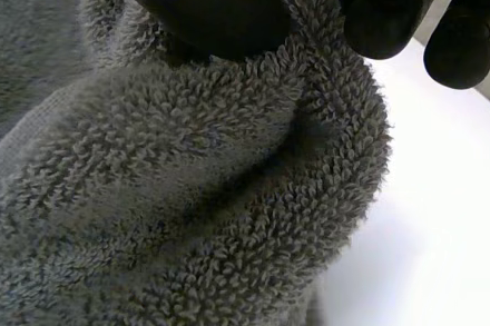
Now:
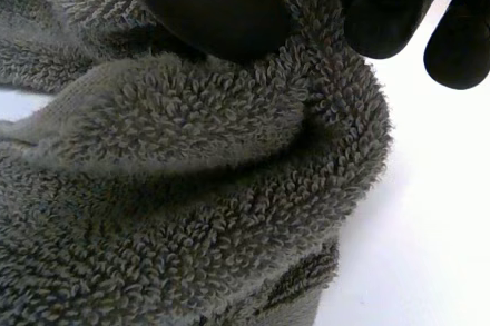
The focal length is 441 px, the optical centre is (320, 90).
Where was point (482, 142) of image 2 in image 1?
out of view
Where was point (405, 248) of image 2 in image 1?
out of view
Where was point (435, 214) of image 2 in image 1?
out of view
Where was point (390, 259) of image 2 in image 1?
out of view
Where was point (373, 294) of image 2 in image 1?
out of view
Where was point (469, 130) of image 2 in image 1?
out of view
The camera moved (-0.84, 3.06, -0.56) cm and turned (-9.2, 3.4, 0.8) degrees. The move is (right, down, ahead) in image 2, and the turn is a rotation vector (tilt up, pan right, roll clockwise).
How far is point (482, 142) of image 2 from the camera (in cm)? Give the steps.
Same point in image 1: out of view, so can't triangulate
Depth by eye ≈ 42.4 cm
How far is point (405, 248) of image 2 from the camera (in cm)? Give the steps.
Same point in image 1: out of view, so can't triangulate
Depth by eye ≈ 31.2 cm
